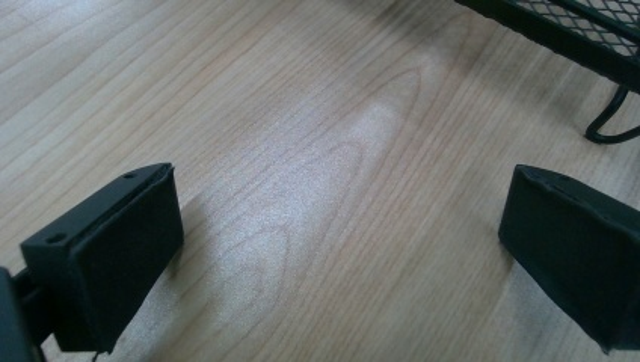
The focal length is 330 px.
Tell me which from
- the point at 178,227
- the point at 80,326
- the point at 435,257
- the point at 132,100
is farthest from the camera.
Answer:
the point at 132,100

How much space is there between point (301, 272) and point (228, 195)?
0.044m

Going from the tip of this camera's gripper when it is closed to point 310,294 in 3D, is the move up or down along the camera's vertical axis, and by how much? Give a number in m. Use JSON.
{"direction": "down", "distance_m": 0.042}

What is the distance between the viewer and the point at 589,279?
0.236 feet

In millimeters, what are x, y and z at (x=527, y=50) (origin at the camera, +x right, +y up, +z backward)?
(111, 70, -173)

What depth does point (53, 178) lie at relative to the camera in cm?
13.8

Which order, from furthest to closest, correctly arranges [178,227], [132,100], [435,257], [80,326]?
[132,100], [435,257], [178,227], [80,326]

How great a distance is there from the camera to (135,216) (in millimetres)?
75

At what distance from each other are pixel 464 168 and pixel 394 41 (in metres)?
0.077

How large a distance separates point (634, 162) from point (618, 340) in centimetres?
12.6

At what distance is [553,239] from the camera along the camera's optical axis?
0.081 metres

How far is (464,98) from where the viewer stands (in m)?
0.161

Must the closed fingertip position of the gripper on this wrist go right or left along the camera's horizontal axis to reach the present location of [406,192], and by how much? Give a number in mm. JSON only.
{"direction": "right", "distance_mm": 28}

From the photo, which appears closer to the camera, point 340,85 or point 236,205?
point 236,205

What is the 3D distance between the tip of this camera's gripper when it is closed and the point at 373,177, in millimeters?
35

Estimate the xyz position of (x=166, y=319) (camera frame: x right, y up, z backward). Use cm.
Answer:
(-5.7, -5.1, -12.0)

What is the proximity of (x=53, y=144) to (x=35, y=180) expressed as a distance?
17mm

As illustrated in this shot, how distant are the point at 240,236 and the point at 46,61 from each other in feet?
0.435

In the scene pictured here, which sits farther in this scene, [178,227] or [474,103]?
[474,103]

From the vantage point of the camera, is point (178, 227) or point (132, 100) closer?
point (178, 227)

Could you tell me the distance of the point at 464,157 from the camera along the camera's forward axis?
0.489 feet

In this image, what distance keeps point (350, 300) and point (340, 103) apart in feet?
0.292

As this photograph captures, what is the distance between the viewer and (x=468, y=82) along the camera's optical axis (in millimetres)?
164

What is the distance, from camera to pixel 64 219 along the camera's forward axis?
0.216 ft

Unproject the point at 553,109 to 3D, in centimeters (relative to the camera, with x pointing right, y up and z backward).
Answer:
(11.5, 3.6, -16.0)

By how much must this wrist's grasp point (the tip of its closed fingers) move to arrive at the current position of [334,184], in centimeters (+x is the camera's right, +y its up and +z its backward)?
(-0.4, 0.0, -3.1)

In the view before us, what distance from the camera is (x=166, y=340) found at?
118 mm
